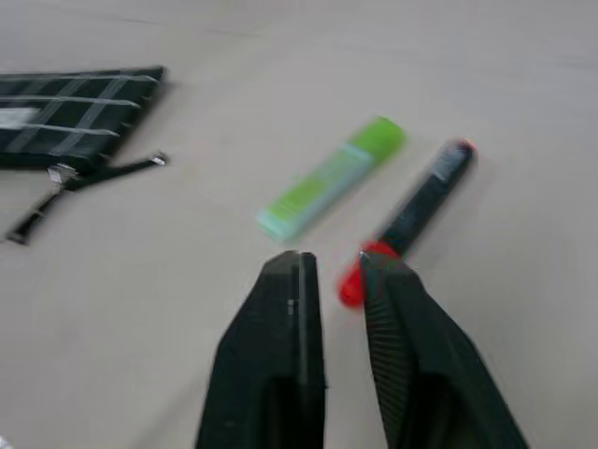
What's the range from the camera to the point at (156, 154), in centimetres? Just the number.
26.1
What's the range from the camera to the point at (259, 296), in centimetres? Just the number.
7.1
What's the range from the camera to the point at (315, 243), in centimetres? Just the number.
19.0
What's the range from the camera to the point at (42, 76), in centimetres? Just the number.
34.4
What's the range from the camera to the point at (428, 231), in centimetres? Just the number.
18.6
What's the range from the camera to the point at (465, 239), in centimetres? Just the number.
18.0
